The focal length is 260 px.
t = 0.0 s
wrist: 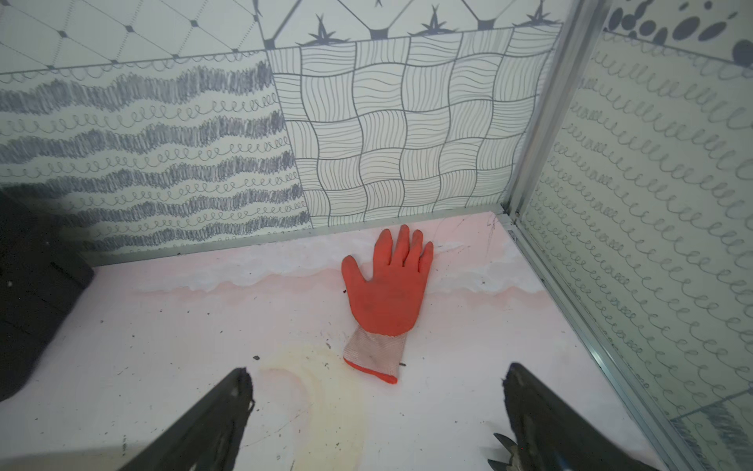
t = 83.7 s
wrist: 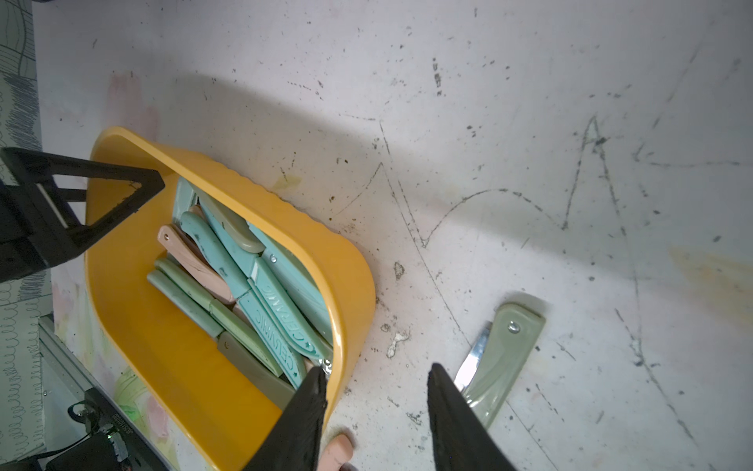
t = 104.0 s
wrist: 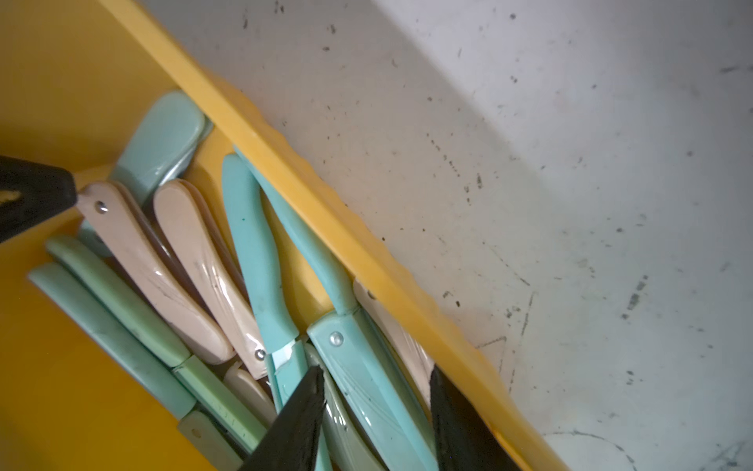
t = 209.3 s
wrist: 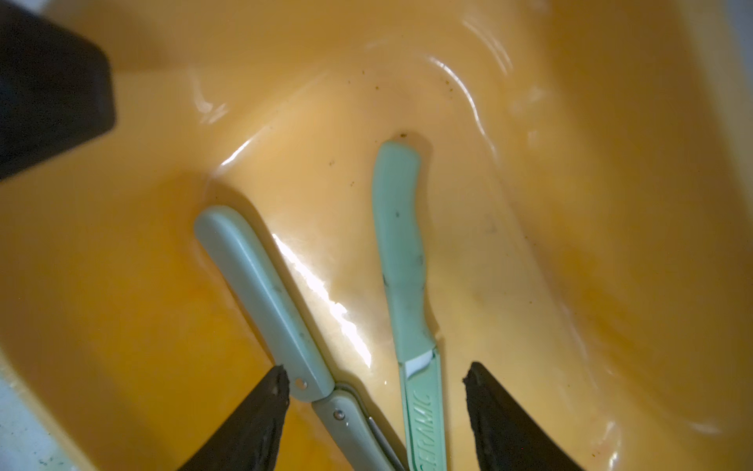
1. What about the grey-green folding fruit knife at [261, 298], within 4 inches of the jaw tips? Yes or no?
yes
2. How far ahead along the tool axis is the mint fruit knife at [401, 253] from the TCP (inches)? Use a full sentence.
Counting only the direction the gripper points, the mint fruit knife at [401, 253] is ahead of the jaw tips by 1.2 inches.
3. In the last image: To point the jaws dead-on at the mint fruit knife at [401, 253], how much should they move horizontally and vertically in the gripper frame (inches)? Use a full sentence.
Lining up the fingers on the mint fruit knife at [401, 253] means moving them 0.4 inches right and 1.3 inches up.
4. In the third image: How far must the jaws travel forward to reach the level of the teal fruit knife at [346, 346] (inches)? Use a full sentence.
The teal fruit knife at [346, 346] lies ahead of the gripper tips, along the gripper axis, by 1.0 inches.
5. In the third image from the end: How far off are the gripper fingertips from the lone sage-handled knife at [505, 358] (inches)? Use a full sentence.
The lone sage-handled knife at [505, 358] is located 3.4 inches from the end effector's fingertips.
